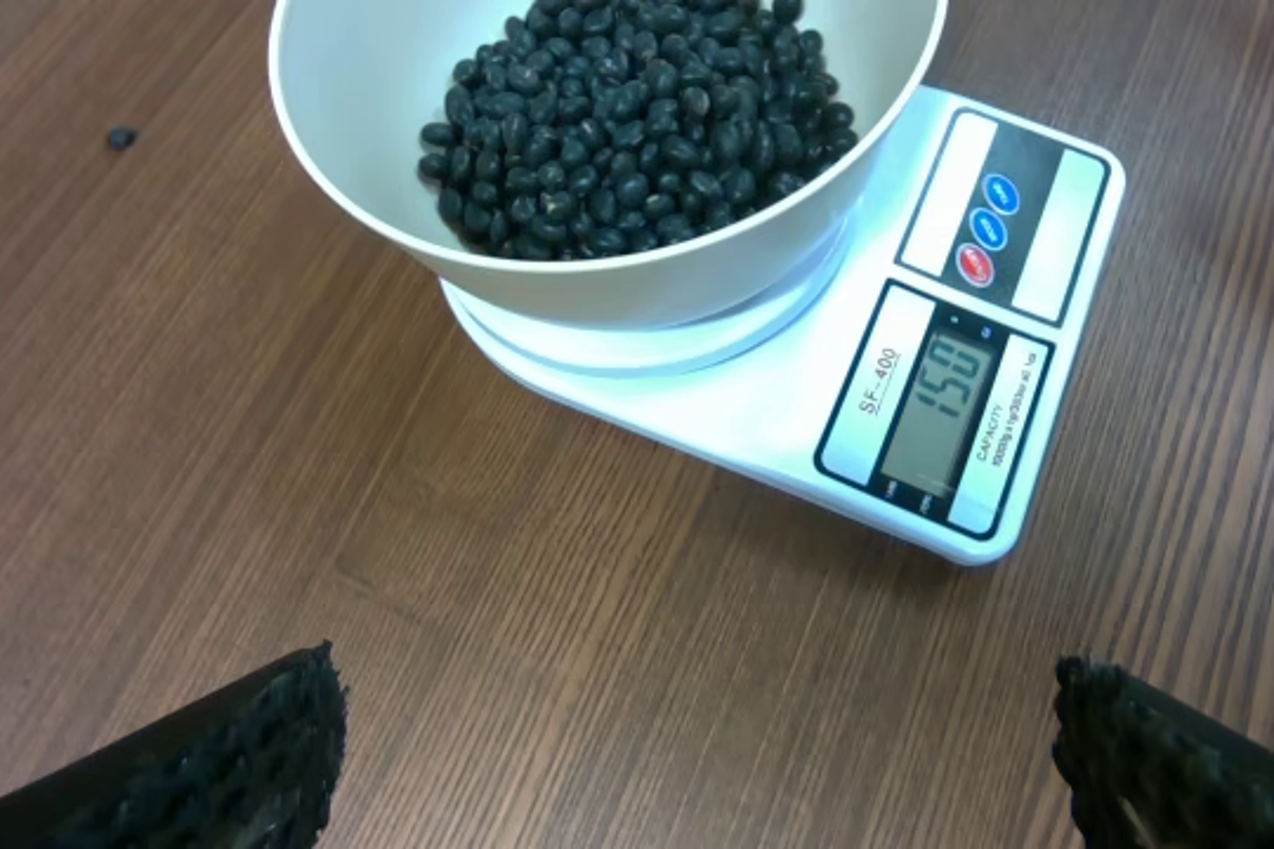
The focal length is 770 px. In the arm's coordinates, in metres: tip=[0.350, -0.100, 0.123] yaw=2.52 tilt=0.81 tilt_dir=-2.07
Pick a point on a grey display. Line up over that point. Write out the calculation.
Grey display: at (956, 404)
Spot straight below the gripper: (771, 701)
Offset right in the picture ≈ 0.058 m
Offset up in the picture ≈ 0.084 m
Picture right, in the arm's axes = (cos(yaw), sin(yaw)) = (cos(2.52), sin(2.52)) = (-0.813, 0.582)
Picture up, in the arm's axes = (-sin(yaw), cos(yaw)) = (-0.582, -0.813)
Move = offset right · picture right + offset up · picture up = 0.058 · (-0.813, 0.582) + 0.084 · (-0.582, -0.813) = (-0.096, -0.035) m
New position = tip + move = (0.350, -0.100) + (-0.096, -0.035) = (0.254, -0.135) m
Distance to move = √((-0.096)² + (-0.035)²) = 0.102 m
Lined up already (within 0.02 m)? 0.102 ≥ 0.02, so no
